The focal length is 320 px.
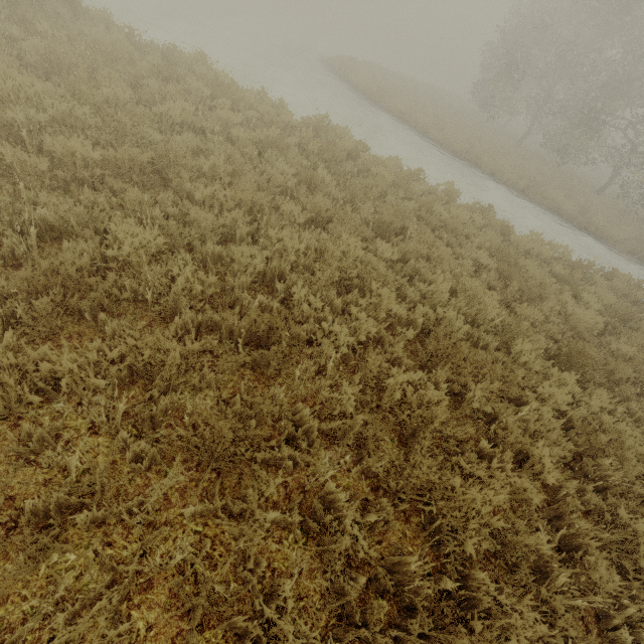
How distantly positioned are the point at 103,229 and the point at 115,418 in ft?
8.74

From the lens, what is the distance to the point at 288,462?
2.92 m

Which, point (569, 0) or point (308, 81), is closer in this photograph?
point (308, 81)

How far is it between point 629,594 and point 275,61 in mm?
22551

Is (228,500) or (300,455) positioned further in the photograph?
(300,455)

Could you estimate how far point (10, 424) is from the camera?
2600 mm

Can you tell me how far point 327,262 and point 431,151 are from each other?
45.8 feet

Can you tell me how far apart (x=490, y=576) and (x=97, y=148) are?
7574mm

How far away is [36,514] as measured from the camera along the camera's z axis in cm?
221

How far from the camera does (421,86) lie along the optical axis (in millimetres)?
29781

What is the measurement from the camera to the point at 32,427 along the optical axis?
2.64 metres

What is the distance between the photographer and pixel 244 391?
3340 millimetres

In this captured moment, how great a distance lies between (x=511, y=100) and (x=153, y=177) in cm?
2789

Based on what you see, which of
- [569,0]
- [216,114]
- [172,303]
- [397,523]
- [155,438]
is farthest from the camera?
[569,0]

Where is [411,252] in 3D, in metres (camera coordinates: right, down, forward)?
(1.75, -1.38, 6.34)

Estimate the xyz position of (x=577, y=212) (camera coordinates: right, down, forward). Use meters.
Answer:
(12.26, -5.25, 15.48)

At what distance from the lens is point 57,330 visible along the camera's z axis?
310 cm

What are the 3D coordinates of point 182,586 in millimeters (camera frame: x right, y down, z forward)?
(-1004, 1903, 2320)

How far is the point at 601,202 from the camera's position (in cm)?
1969

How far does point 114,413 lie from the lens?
292 centimetres

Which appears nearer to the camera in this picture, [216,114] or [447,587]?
[447,587]

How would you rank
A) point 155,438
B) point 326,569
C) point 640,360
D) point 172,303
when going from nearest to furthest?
point 326,569 < point 155,438 < point 172,303 < point 640,360
